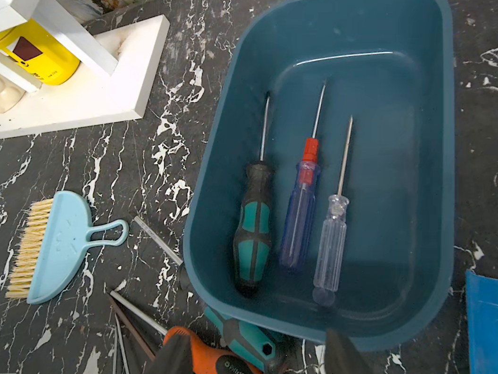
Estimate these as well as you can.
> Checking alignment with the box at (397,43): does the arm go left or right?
Right.
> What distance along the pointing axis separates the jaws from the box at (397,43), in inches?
9.3 in.
